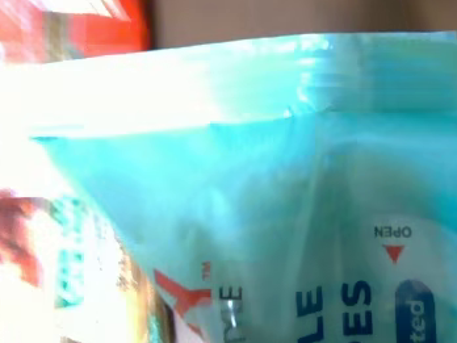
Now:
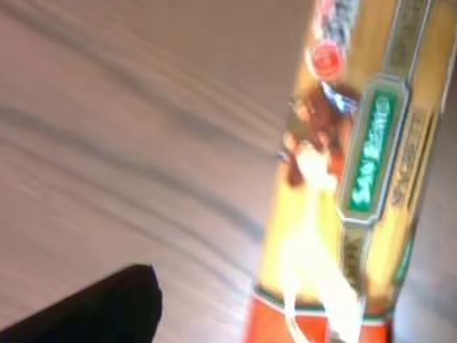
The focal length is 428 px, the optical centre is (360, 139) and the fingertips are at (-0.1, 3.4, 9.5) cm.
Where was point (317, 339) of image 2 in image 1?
out of view
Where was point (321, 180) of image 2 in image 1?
[14, 292]
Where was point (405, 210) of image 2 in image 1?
[132, 292]
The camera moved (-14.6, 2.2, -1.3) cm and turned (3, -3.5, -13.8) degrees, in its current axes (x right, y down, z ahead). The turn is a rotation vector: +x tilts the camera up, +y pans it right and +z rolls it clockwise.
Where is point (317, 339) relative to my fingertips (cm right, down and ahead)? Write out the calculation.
Same point in image 1: out of view, so can't triangulate
Estimated depth ≈ 22.4 cm
Right of the camera = (x − centre x) × depth / focal length = (317 − 360) × 22.4 / 428 = -2.3 cm
Down from the camera = (y − centre y) × depth / focal length = (339 − 139) × 22.4 / 428 = 10.5 cm
Offset = (right, down, depth) − fingertips = (-2.3, 10.5, 22.4) − (-0.1, 3.4, 9.5) = (-2.2, 7.1, 12.9) cm
If I closed now, would that point be between the fingertips? no
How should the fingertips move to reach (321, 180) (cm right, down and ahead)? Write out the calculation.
Same point in image 1: (14, 292)
Lens distortion: small
With the camera's turn undone = (14, 292) rotated by (-3, 3.5, 13.8) degrees = (23, 228)
Parallax in x = 23 − 321 = -298 px
Pixels from centre = 23 − 360 = -337 px
Depth = (focal length × move right − pixels from centre × move ahead) / parallax = (428 × (-14.6) − (-337) × (-1.3)) / (-298) = (-6248.8 − 438.1) / (-298) = -6686.9 / (-298) = 22.4 cm
Right of the camera = (x − centre x) × depth / focal length = (321 − 360) × 22.4 / 428 = -2.0 cm
Down from the camera = (y − centre y) × depth / focal length = (180 − 139) × 22.4 / 428 = 2.1 cm
Offset = (right, down, depth) − fingertips = (-2.0, 2.1, 22.4) − (-0.1, 3.4, 9.5) = (-1.9, -1.3, 12.9) cm
If I closed now, would that point be between the fingertips? no
